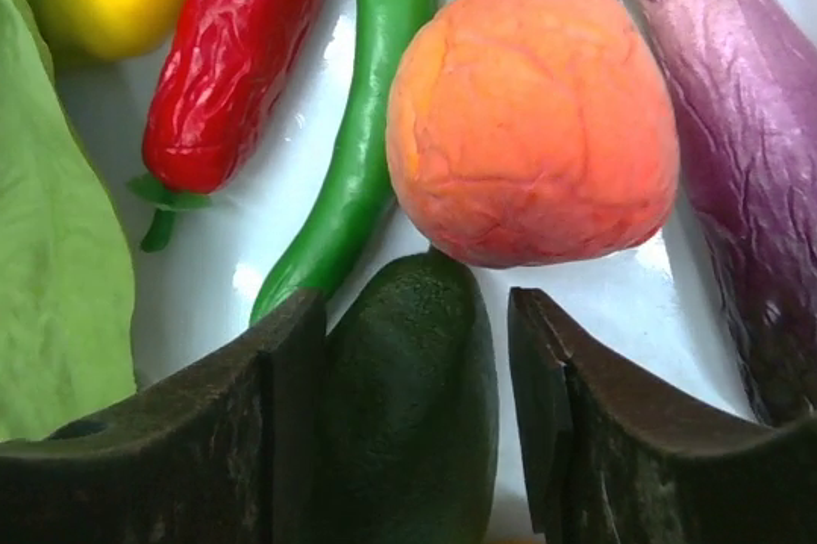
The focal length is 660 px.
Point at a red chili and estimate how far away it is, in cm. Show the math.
Position in the image: (253, 0)
Edges: (180, 21), (290, 67)
Size in the image = sqrt((290 - 180)^2 + (67 - 21)^2) = 119 px
Real size: about 2.7 cm
Distance from the camera = focal length * real size / size in the image = 660 * 2.7 / 119 = 15.0 cm
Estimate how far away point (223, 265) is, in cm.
18.2
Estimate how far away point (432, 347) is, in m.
0.14
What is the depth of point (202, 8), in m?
0.15
